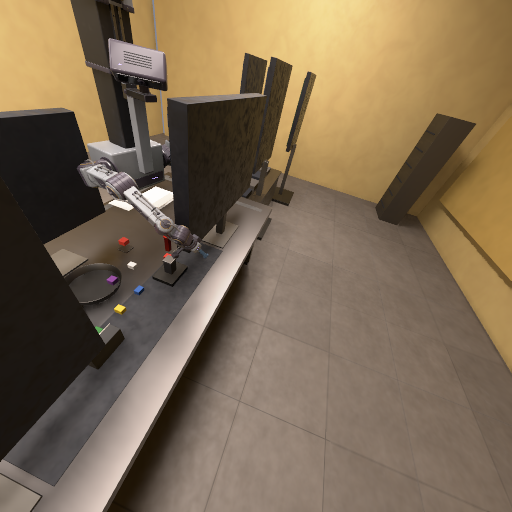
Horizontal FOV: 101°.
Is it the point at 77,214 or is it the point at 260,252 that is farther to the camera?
the point at 260,252

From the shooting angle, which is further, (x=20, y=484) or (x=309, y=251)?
(x=309, y=251)

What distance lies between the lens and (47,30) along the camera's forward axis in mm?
2656

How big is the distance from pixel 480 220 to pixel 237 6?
16.324ft

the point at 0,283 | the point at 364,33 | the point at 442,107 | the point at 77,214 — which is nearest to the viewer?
the point at 0,283

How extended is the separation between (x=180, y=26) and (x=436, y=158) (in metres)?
4.971

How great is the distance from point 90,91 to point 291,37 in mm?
3394

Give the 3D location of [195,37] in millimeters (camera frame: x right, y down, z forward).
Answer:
(-1109, -4006, 3829)

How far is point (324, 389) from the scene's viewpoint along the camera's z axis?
5.195 feet

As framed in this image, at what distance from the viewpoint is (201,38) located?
12.506ft

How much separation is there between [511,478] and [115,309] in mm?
2709

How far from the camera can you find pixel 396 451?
4.563ft

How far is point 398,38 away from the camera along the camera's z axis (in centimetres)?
313.1

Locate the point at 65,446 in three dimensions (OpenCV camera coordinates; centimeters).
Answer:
(-56.6, 56.6, 62.0)

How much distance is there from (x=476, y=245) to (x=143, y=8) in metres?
6.629

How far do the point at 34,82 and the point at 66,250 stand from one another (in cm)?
329.8

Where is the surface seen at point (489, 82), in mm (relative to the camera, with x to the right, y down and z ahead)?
(3493, -2596, 3124)

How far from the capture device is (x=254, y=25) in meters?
3.506

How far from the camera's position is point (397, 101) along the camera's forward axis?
3.541 meters

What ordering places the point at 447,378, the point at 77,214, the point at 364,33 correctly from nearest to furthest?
the point at 77,214 → the point at 447,378 → the point at 364,33

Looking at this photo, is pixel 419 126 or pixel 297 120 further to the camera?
pixel 419 126

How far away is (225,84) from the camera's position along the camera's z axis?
4123mm

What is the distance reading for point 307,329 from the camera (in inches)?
76.16
